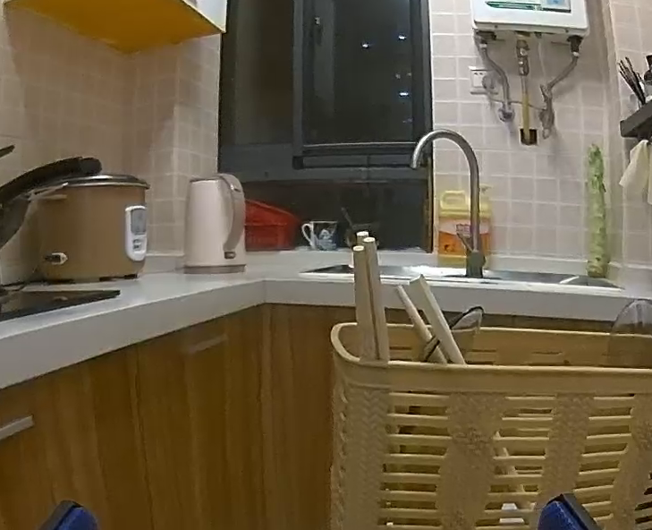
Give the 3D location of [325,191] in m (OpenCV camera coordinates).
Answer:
(-0.003, -0.242, 1.793)

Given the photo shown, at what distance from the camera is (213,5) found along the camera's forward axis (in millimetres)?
1416

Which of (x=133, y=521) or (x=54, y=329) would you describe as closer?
(x=54, y=329)

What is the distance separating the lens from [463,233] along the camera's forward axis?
5.033 ft

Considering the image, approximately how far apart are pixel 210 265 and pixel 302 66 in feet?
2.717

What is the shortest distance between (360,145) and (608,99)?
80.2 centimetres

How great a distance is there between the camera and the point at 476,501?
21.0cm

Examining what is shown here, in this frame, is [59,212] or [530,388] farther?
[59,212]

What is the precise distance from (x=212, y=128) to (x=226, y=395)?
1.067 m

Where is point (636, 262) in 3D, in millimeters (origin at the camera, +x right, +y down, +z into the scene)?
(858, -34, 1359)

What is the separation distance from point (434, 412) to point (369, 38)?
5.687 ft

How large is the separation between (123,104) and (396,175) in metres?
0.882

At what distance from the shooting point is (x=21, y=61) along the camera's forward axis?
1164mm

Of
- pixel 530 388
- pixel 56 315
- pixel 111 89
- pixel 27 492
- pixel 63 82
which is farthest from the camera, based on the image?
pixel 111 89

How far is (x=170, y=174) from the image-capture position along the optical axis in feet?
5.173

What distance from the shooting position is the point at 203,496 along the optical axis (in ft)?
2.994

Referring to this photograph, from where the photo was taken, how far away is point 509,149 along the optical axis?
1.588 metres

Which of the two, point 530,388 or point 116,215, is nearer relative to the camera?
point 530,388

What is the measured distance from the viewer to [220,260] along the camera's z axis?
1355 mm

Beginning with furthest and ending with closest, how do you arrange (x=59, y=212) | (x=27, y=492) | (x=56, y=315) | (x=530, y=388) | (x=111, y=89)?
(x=111, y=89) > (x=59, y=212) > (x=56, y=315) > (x=27, y=492) > (x=530, y=388)

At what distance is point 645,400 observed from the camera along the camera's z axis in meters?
0.208

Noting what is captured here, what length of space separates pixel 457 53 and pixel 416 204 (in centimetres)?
50.8

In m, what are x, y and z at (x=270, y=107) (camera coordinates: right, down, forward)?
(-0.187, -0.544, 1.842)
